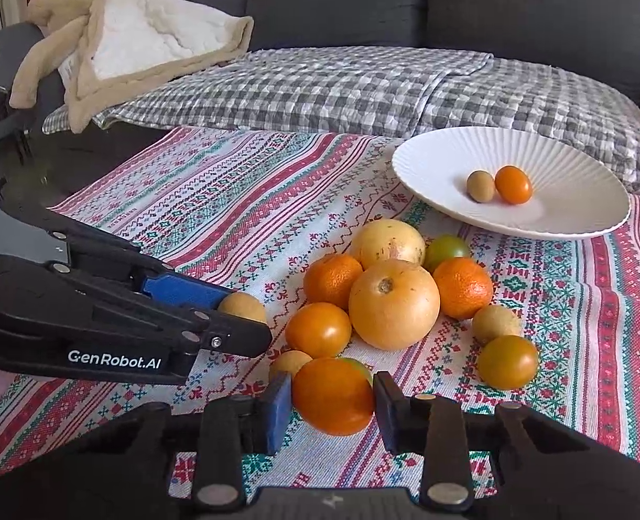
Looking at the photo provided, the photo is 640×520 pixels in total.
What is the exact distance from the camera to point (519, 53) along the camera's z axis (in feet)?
2.268

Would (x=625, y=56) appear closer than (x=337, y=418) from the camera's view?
No

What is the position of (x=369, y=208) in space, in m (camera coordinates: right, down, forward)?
(0.041, -0.043, 0.321)

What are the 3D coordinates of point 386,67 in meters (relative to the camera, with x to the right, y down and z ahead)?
(0.094, -0.284, 0.519)

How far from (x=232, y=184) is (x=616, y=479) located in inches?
15.96

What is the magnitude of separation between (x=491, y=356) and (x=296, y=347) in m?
0.101

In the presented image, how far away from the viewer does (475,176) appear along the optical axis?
31.4cm

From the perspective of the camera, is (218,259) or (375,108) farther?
(375,108)

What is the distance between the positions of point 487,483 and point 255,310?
13.7 centimetres

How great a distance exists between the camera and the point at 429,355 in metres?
0.204

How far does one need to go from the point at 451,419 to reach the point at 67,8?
1668 millimetres

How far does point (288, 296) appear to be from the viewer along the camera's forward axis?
0.836 feet

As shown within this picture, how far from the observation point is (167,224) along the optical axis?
0.354 m

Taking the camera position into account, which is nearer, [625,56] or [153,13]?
[625,56]

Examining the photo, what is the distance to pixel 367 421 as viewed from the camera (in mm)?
132

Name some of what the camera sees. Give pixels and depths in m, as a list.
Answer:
- white plate (571, 181): 0.306 m
- orange tomato (333, 396): 0.130 m

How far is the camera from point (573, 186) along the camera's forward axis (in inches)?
11.80

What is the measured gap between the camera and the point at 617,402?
0.151 m
